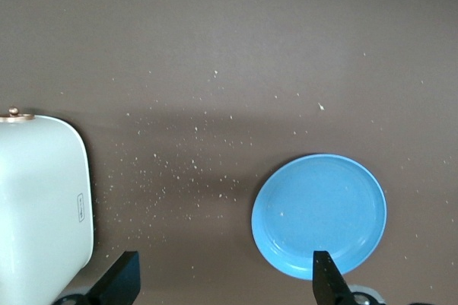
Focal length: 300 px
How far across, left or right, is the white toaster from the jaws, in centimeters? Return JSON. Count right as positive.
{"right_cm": -20.4}

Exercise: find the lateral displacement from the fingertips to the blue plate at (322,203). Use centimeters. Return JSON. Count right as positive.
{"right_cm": 12.4}

